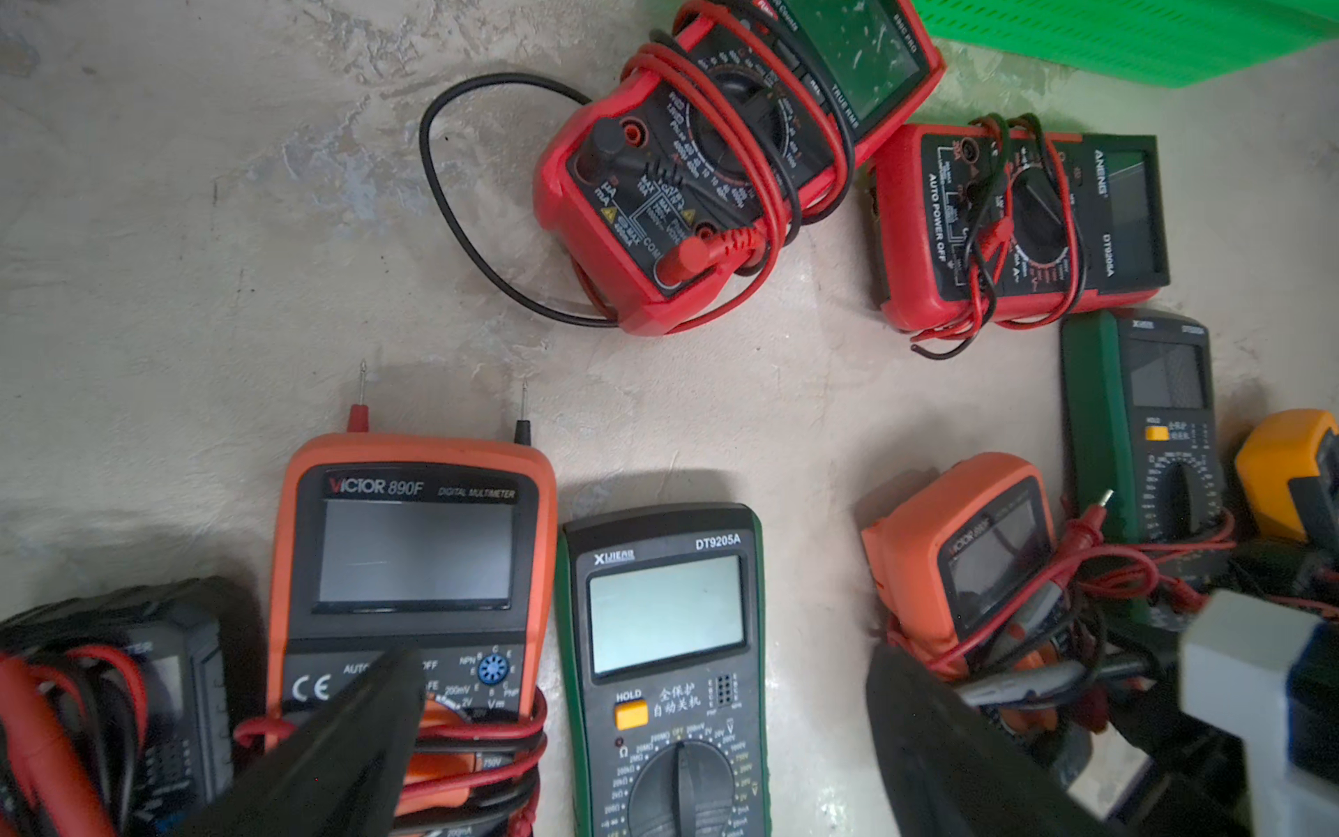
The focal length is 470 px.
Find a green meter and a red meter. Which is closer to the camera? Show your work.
Green meter: at (668, 616), depth ≈ 18.0 cm
Red meter: at (1015, 224), depth ≈ 22.0 cm
Comparison: 18.0 < 22.0
Closer to the camera: green meter
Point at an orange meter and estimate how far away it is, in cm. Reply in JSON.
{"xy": [411, 537], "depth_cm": 14.1}
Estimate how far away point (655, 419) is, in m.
0.21
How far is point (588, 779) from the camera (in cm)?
17.0
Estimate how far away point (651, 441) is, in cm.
20.6
